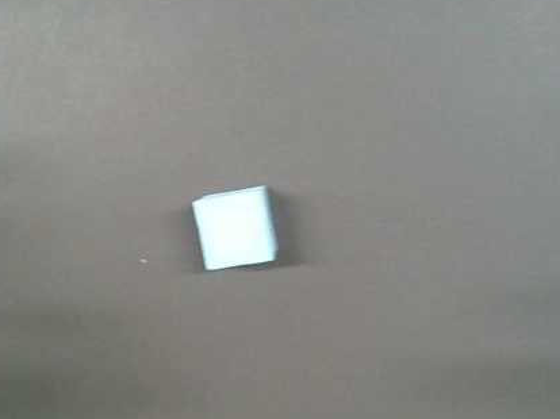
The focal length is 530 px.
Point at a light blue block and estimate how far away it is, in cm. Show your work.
Location: (234, 220)
Edges: (229, 192), (241, 266)
Size in pixels = √((241 − 229)² + (266 − 192)²) = 75 px
Actual size ≈ 6.4 cm
Distance = focal length × actual size ÷ size in pixels = 530 × 6.4 ÷ 75 = 45.2 cm
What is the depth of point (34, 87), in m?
0.493
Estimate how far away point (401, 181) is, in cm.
47.7
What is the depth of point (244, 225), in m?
0.447
